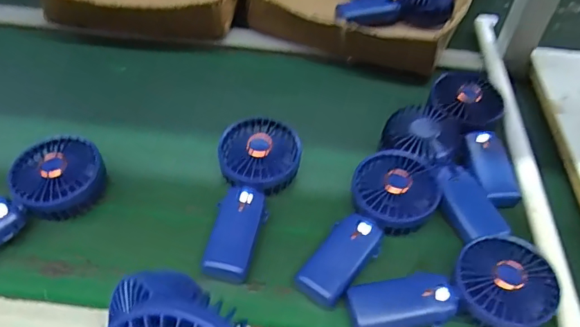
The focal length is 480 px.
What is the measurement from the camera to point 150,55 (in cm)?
69.2

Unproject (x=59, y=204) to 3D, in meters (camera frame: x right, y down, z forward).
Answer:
(-0.221, 0.039, 0.459)

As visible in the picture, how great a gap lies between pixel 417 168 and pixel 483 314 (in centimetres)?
16.0

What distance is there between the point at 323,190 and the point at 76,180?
0.847 ft

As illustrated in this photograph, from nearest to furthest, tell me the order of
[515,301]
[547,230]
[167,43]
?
[515,301]
[547,230]
[167,43]

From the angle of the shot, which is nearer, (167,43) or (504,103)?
(504,103)

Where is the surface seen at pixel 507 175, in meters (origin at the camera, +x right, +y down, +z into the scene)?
(0.239, 0.013, 0.525)

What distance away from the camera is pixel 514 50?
0.631 meters

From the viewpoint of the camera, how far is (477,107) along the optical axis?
57.4cm

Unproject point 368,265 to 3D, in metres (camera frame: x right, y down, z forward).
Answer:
(0.077, 0.100, 0.467)

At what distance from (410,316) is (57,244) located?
13.73 inches

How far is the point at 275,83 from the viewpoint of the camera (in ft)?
2.174

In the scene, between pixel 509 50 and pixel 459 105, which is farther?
pixel 509 50

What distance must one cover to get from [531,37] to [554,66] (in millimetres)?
51

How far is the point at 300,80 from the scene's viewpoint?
0.661 meters

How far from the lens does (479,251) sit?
44.2cm

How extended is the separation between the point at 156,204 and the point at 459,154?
0.345 metres

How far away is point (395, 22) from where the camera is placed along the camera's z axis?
71.3 centimetres

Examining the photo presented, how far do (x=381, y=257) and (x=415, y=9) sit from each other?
1.338 feet

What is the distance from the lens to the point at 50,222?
1.586ft

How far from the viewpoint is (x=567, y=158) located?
21.28 inches

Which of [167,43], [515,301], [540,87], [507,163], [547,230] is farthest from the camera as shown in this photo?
[167,43]

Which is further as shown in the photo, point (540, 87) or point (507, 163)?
point (540, 87)
